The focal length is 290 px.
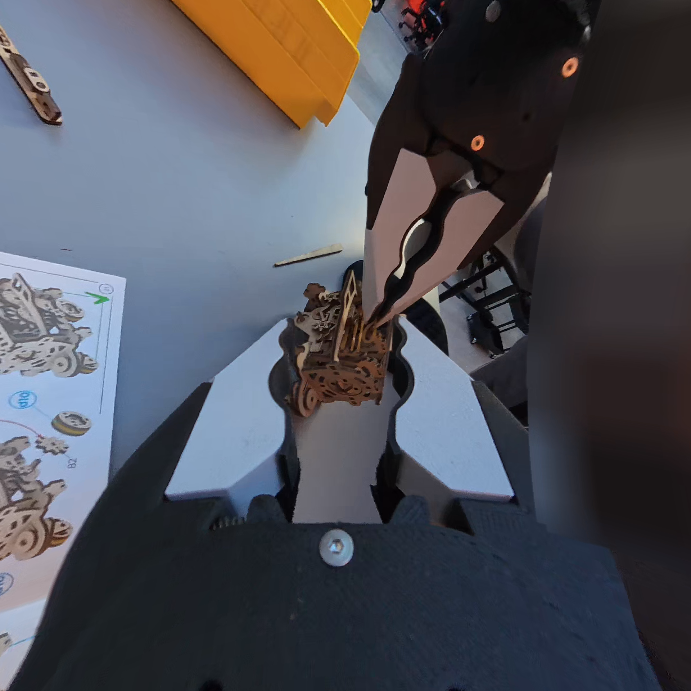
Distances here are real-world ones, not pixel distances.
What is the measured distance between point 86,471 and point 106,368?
0.05 metres

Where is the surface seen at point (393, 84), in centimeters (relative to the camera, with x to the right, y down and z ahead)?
(55.9, -306.5, 339.8)

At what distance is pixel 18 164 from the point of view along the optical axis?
0.517ft

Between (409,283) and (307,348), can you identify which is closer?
(409,283)

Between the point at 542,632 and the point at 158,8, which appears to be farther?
the point at 158,8

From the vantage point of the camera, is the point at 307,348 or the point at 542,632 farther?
the point at 307,348

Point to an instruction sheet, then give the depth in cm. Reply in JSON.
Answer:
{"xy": [45, 374], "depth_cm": 13.6}

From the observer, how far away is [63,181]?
6.67 inches

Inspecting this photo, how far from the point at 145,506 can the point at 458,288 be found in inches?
43.00

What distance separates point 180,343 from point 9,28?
0.711 feet

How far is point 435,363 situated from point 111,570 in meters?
0.09

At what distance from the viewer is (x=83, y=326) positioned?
15.3 centimetres

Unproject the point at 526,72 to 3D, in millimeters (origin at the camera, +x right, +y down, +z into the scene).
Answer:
(77, -117, 124)

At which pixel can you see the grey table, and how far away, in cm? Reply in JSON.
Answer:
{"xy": [168, 179], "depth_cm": 21.6}

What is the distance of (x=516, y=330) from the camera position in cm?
288.6

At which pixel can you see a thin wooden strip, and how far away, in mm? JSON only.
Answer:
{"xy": [310, 256], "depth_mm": 291}

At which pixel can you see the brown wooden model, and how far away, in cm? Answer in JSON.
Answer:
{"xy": [336, 366], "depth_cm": 18.0}

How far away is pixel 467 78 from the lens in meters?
0.12

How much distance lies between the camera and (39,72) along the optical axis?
0.18 m

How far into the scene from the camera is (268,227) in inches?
10.58

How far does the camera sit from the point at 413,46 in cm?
460.1

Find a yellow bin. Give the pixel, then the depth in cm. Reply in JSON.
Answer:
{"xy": [284, 48], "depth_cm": 29.4}
